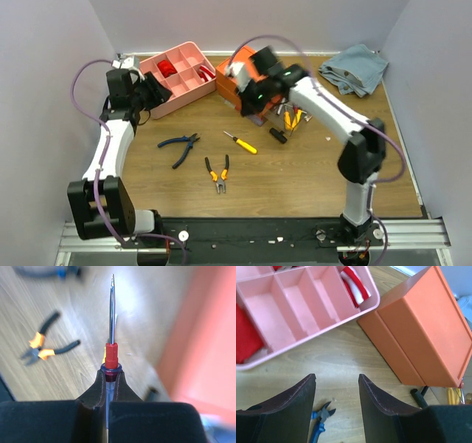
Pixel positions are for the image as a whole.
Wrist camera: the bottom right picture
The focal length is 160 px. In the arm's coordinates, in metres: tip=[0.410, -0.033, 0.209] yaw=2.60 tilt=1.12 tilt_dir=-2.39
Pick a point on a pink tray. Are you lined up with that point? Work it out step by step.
Pink tray: at (273, 323)
Going straight down, the gripper lands at: (291, 381)
Offset right in the picture ~ -0.042 m
Offset up in the picture ~ 0.110 m
Picture right, in the arm's axes = (cos(yaw), sin(yaw)) = (cos(2.60), sin(2.60)) = (-0.857, 0.516)
Picture up, in the arm's axes = (-sin(yaw), cos(yaw)) = (-0.516, -0.857)
Move = offset right * picture right + offset up * picture up = -0.042 * (-0.857, 0.516) + 0.110 * (-0.516, -0.857) = (-0.021, -0.116) m
Target = tip + move = (0.410, -0.033) + (-0.021, -0.116) = (0.389, -0.149) m
Length of the move = sqrt((-0.021)**2 + (-0.116)**2) = 0.118 m
Lined up (within 0.02 m)? 0.118 >= 0.02, so no
